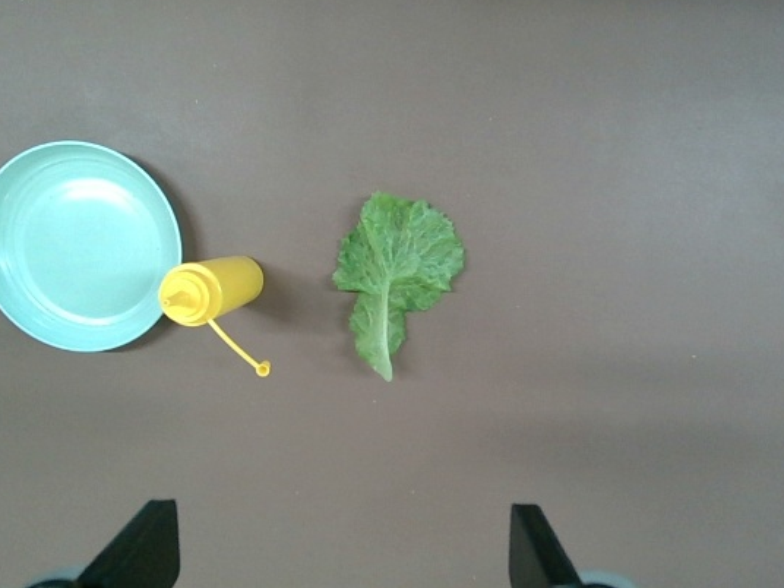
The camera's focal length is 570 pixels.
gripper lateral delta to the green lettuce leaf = 2.4 cm to the right.
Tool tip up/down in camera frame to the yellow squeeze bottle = Up.
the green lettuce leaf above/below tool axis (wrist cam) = 5.4 cm up.
